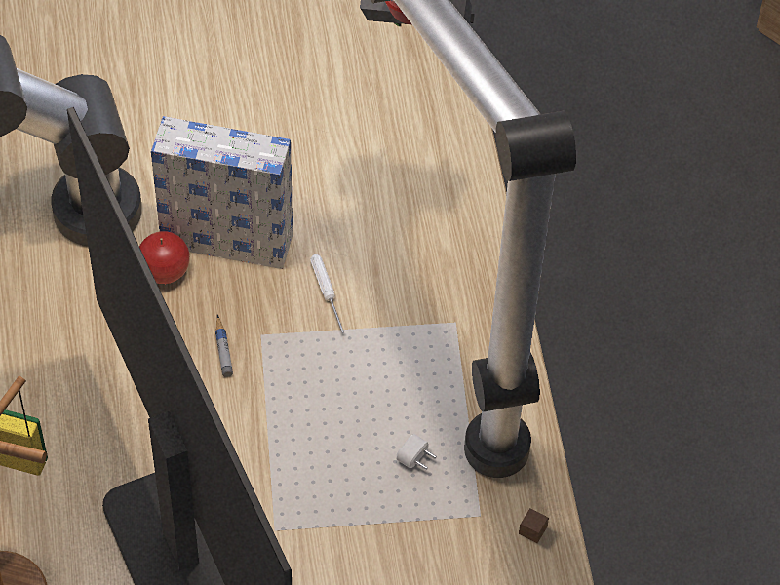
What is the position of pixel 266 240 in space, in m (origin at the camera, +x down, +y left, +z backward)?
(-0.067, 0.158, -2.850)

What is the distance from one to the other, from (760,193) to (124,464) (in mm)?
1636

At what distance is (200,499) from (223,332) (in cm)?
40.0

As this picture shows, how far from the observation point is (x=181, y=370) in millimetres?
2276

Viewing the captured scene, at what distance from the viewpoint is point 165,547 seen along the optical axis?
8.726 ft

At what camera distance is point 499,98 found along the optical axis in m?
2.26

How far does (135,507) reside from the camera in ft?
8.82

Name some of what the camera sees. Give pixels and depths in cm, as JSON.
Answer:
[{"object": "block", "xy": [533, 526], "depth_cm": 266.9}, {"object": "box", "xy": [224, 190], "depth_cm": 277.9}]

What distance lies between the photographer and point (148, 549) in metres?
2.66

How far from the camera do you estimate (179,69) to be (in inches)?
121.26

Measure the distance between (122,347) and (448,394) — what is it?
0.42 m

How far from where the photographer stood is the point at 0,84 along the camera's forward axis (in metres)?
2.62

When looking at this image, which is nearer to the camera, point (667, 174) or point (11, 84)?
point (11, 84)

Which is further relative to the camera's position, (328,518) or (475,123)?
(475,123)

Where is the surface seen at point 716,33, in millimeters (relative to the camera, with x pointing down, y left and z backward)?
(-487, -613, -4183)

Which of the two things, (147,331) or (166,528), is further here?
(166,528)

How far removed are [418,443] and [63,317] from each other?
49.2 cm

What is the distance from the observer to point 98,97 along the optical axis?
2.77m
